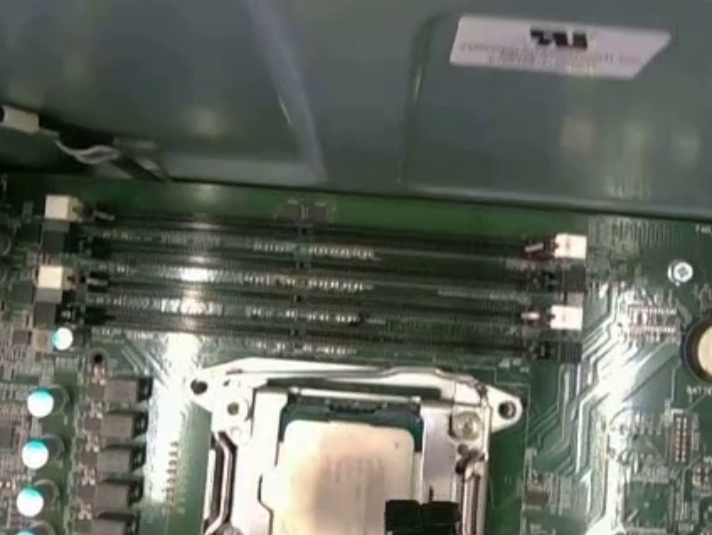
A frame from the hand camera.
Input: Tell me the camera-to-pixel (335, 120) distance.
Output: About 146mm
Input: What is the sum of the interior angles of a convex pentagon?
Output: The interior angles of a convex pentagon sum to 540 degrees.
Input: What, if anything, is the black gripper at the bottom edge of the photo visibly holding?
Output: The gripper does not appear to be holding anything.
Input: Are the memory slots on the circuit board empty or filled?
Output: They appear empty.
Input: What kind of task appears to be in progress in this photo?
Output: A robot appears to be working on the assembly or servicing of a computer's circuit board.
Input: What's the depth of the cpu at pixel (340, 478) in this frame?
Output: About 194mm
